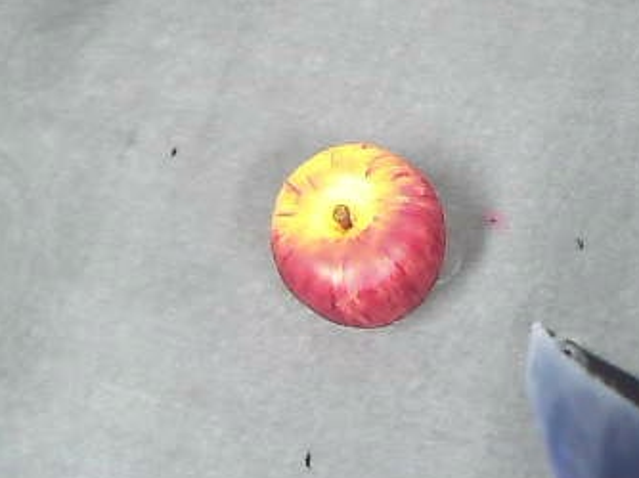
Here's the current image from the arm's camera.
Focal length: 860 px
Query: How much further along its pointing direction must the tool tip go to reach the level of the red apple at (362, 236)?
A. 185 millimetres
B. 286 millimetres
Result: A.
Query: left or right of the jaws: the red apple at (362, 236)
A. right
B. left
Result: A.
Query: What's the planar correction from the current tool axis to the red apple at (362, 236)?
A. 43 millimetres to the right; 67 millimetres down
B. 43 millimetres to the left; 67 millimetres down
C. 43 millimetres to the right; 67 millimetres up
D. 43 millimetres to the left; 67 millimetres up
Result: A.
